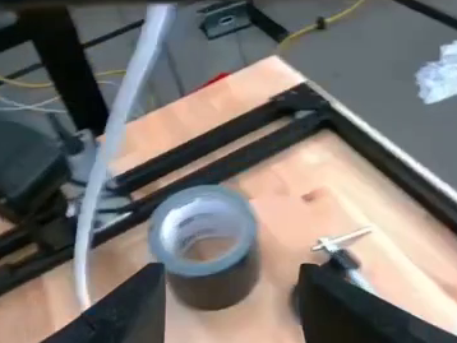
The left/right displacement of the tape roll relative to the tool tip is 0.3 cm to the left.
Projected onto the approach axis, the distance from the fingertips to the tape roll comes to 30.7 cm.
